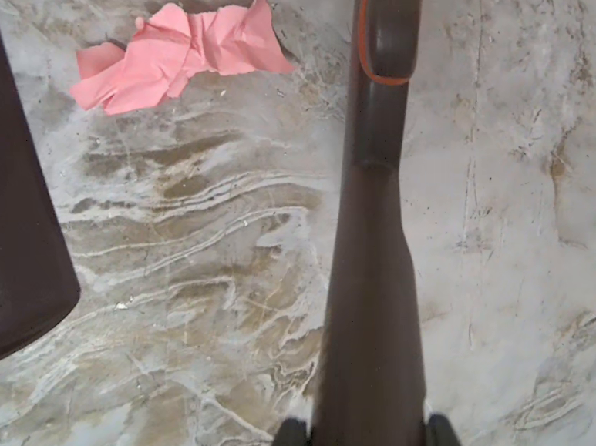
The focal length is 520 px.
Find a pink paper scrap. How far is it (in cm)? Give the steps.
Pixel: (223, 41)
Edge pixels: (80, 75), (271, 27)
Size in pixels = √((271 - 80)² + (75 - 27)²) = 197 px
Physical size ≈ 8.3 cm
Depth = focal length · physical size / size in pixels = 520 · 8.3 / 197 = 21.9 cm
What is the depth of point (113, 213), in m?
0.23
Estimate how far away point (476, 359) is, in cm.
35.6
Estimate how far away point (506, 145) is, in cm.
32.7
